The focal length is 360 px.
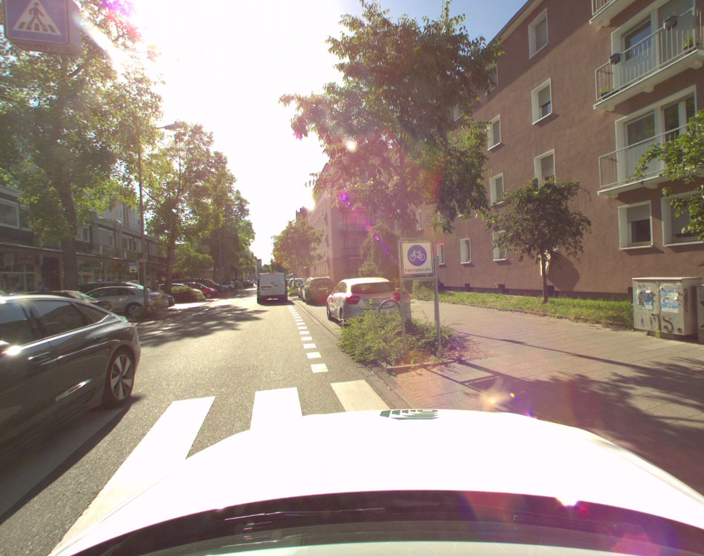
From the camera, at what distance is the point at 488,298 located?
14697mm

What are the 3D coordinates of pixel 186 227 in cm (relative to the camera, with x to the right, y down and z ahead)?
(-1196, -374, 2838)

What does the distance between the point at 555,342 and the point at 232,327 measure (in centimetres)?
927

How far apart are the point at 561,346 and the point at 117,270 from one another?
38.3 m

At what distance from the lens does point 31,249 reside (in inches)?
844

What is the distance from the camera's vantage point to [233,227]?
210ft

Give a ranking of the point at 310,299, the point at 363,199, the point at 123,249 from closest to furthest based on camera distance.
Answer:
the point at 363,199 < the point at 310,299 < the point at 123,249

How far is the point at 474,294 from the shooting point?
17.1 m

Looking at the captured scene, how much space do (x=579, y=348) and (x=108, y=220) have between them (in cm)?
4303

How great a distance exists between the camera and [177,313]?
19.8 meters

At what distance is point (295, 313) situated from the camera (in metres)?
15.5

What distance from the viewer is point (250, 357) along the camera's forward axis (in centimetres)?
720

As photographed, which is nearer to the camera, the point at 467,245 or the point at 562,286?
the point at 562,286

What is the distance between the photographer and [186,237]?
96.6 feet

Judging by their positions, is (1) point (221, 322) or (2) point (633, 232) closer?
(2) point (633, 232)

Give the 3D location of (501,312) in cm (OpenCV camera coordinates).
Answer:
(480, 109, 1084)

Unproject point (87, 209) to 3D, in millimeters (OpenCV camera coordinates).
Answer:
(-10998, -2896, 16883)

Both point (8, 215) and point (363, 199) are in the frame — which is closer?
point (363, 199)

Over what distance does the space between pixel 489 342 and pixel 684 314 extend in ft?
11.4

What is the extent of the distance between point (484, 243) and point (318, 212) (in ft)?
133

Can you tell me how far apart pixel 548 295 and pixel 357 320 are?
386 inches

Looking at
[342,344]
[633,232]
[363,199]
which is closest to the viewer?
[342,344]

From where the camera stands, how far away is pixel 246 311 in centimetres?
1757
